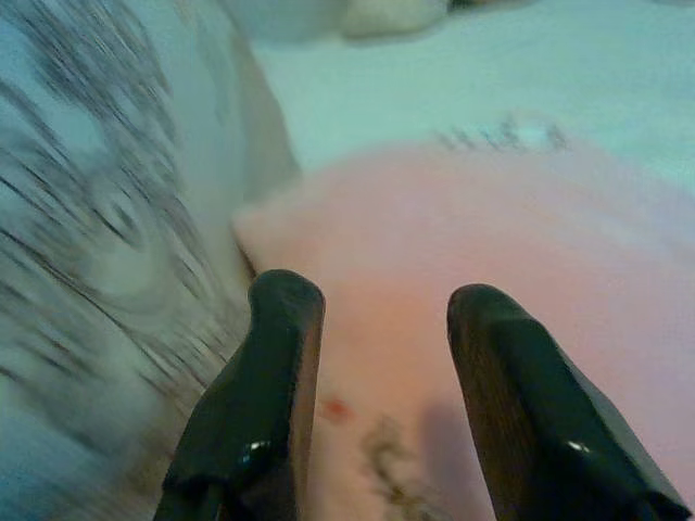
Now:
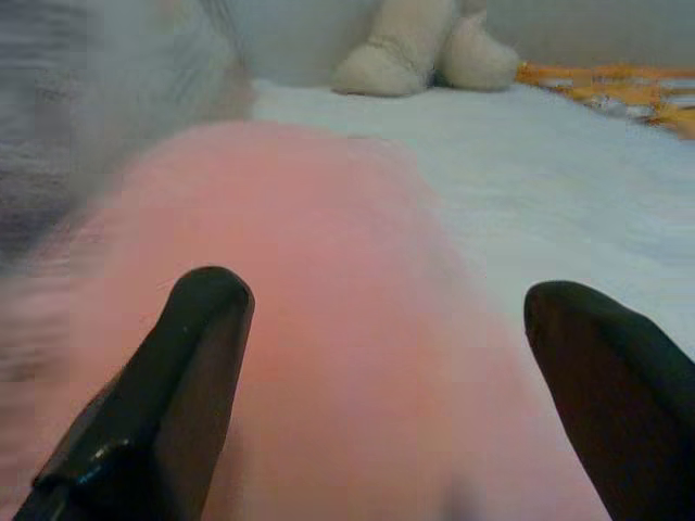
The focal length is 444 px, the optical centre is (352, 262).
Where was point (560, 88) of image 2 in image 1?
out of view
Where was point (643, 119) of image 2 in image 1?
out of view
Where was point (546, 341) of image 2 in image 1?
on the gripper
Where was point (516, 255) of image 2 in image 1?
out of view
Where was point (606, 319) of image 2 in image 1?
on the gripper
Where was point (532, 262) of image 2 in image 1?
out of view
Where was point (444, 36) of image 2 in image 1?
out of view
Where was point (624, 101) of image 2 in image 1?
out of view
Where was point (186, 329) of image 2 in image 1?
on the gripper
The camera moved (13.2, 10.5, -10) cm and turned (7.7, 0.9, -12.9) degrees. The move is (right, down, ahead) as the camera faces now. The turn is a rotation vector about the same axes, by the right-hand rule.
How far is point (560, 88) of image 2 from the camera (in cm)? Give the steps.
Same point in image 1: out of view, so can't triangulate
Depth ≈ 116.7 cm
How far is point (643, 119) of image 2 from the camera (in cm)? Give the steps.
Same point in image 1: out of view, so can't triangulate
Depth ≈ 94.8 cm
